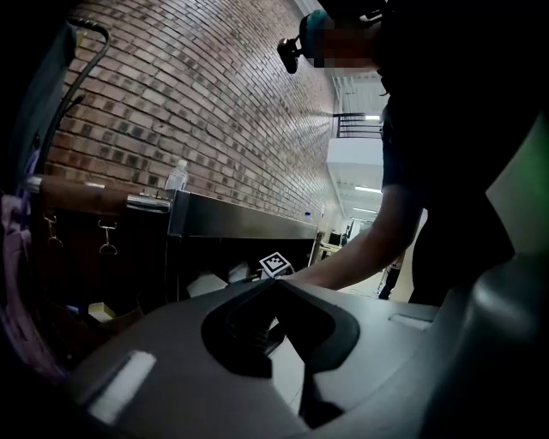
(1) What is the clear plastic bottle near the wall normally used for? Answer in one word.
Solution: Drinking
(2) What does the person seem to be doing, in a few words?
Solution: Reaching down beside the gripper
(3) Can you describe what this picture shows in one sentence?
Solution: A wide-angle view past dark gripper jaws shows a person in dark clothing reaching over a grey surface beside a brick wall, with a bright white room in the background.
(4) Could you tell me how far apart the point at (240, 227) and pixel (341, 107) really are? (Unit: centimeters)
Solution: 454 centimeters
